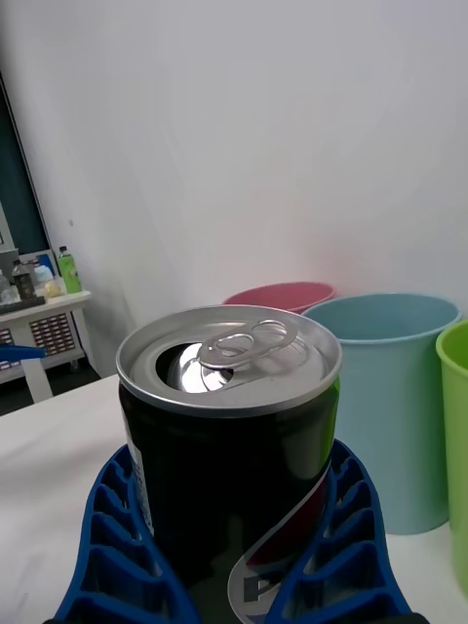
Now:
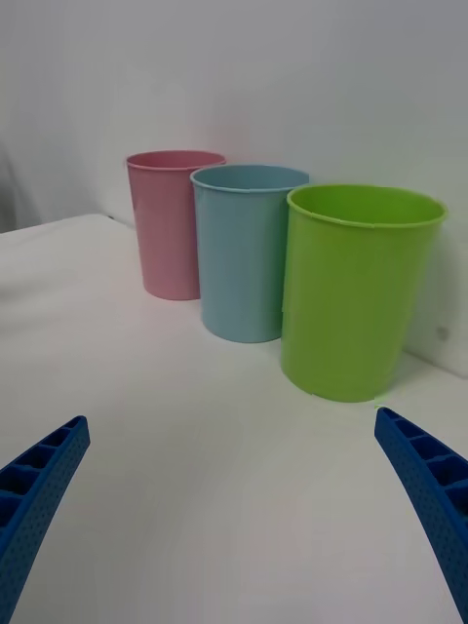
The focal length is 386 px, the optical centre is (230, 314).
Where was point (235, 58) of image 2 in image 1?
[333, 186]
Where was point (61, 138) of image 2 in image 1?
[167, 280]
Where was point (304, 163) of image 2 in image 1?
[438, 285]
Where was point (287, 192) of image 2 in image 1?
[434, 337]
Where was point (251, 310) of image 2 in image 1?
[399, 488]
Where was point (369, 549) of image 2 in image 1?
out of view
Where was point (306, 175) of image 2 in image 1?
[446, 302]
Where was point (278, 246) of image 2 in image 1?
[428, 403]
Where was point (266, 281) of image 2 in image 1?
[417, 450]
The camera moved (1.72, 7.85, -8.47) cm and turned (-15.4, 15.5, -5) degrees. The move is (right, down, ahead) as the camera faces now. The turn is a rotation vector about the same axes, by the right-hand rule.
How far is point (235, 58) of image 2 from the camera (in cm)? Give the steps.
In image 1: (333, 186)
Lens distortion: too large to triangulate
Estimated depth ≈ 57.7 cm
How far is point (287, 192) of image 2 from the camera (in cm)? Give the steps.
In image 1: (434, 337)
Lens distortion: small
With the camera's turn undone = (434, 337) rotated by (15.4, -15.5, 5) degrees = (318, 246)
Parallax in y = 246 − 192 = 54 px
Pixels from centre = 246 − 314 = -68 px
Depth = (focal length × move down − pixels from centre × move ahead) / parallax = (386 × 7.85 − (-68) × (-8.47)) / 54 = (3030.1 − 575.96) / 54 = 2454.14 / 54 = 45.4 cm
